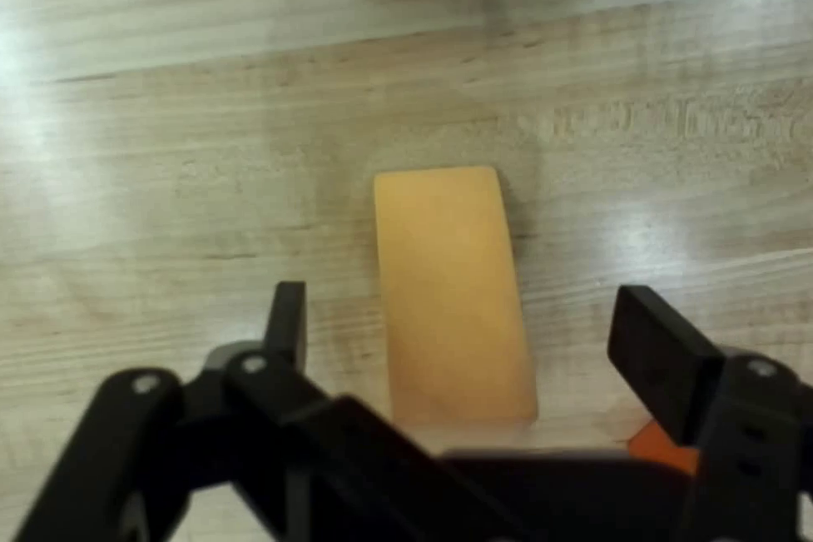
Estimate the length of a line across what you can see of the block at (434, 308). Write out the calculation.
Real size ≈ 3.7 cm
Opposite edges: (382, 312), (521, 302)
Size in the image = √((521 − 382)² + (312 − 302)²) = 139 px
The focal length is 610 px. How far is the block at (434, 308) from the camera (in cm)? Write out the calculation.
Depth = focal length × real size ÷ size in the image = 610 × 3.7 ÷ 139 = 16.2 cm
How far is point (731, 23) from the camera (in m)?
0.177
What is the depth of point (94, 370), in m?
0.215
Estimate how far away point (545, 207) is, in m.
0.195
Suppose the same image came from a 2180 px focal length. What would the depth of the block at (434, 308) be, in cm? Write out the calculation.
Depth = focal length × real size ÷ size in the image = 2180 × 3.7 ÷ 139 = 58.0 cm
